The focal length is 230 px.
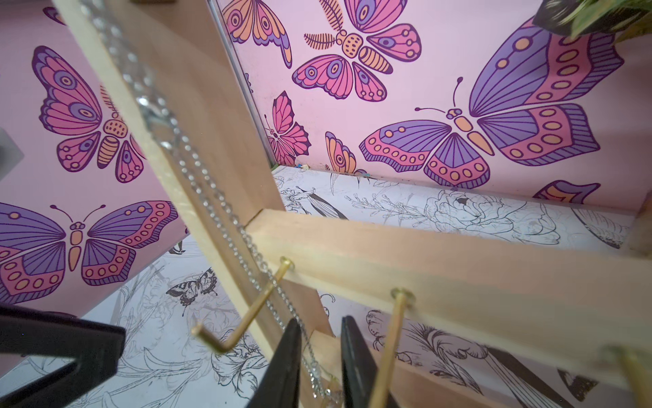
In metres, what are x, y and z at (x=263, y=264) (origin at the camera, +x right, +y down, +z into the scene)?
(-0.024, 0.025, 0.097)

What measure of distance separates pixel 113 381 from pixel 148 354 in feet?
0.121

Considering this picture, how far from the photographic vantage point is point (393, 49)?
335mm

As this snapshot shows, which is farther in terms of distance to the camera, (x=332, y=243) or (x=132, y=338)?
(x=132, y=338)

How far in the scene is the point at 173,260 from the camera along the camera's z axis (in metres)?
0.395

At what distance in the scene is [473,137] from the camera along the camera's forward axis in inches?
12.88

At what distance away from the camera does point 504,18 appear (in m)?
0.253

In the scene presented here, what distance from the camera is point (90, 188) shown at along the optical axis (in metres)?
0.392

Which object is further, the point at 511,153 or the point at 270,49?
the point at 270,49

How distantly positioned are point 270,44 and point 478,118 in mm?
392

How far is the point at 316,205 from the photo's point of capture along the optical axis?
16.25 inches

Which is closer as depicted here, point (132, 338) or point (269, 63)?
point (132, 338)

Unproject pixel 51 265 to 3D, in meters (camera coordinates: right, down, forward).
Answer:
(-0.436, 0.100, 0.371)

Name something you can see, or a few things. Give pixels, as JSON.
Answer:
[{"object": "necklace", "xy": [211, 190]}, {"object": "crossbar", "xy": [423, 261]}]

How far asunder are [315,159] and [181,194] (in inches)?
19.05

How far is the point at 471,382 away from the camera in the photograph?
17.6 cm

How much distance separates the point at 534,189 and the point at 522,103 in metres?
0.111

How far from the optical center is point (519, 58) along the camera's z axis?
0.263m
